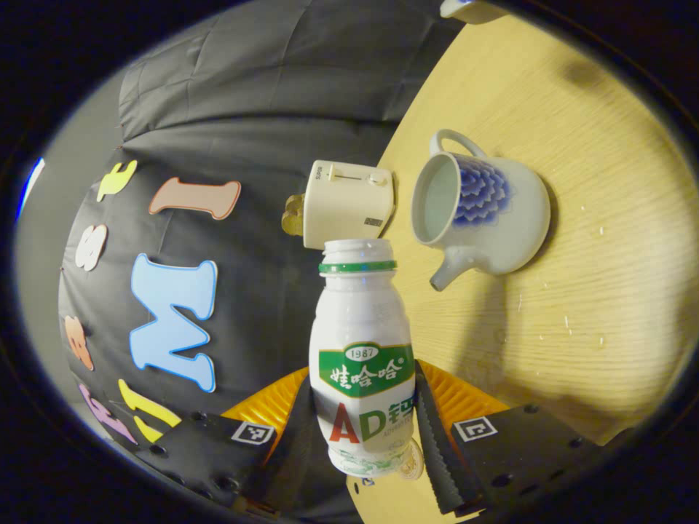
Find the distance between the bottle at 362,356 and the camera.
about 93 mm
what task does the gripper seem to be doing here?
It seems to be grasping a white bottle with a green label.
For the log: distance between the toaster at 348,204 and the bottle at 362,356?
about 306 mm
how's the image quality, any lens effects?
It's a wide fisheye view with strong distortion and dark corners.
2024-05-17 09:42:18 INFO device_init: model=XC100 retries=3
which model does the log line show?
The log line shows model XC100.
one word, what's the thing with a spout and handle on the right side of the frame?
Teapot
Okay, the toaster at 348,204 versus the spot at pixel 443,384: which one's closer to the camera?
the spot at pixel 443,384
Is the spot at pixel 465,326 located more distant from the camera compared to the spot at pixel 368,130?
no
